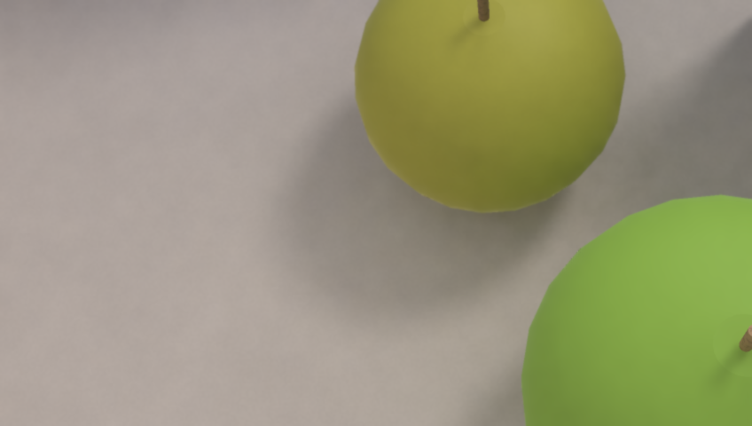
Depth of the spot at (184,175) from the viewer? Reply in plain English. Roughly 33.3 cm.
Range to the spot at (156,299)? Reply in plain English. It's about 32.1 cm away.
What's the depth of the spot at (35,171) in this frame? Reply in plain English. Maybe 33.9 cm.
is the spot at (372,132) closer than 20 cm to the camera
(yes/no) No
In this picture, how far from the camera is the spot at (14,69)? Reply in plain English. The camera is 35.1 cm from the spot at (14,69).
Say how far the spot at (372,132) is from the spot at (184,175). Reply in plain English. Estimated: 6.7 cm.
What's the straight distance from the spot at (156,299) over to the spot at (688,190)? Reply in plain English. Approximately 14.2 cm.
